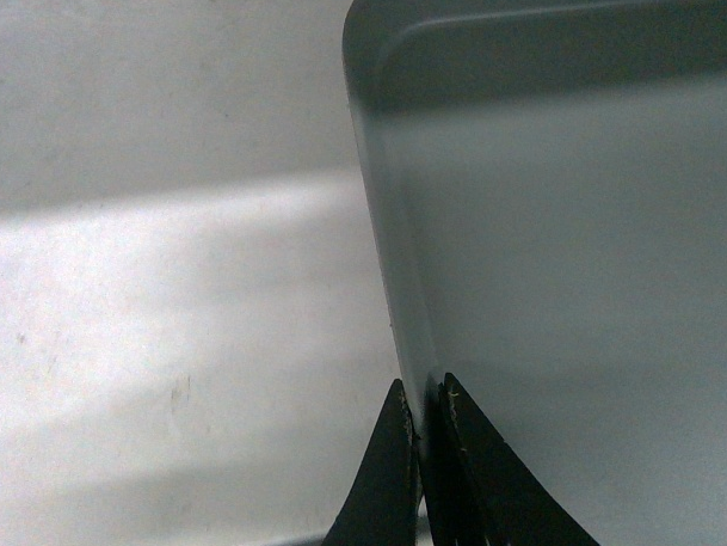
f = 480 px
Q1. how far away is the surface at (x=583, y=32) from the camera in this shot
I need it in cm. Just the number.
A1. 14.2

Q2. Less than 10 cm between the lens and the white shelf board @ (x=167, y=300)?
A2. no

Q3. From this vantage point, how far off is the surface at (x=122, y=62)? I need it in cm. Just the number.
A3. 26.4

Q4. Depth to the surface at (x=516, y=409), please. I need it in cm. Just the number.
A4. 10.1

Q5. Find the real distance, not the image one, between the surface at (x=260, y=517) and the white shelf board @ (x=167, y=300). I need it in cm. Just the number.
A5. 8.8

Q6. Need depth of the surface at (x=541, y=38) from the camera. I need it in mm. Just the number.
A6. 142

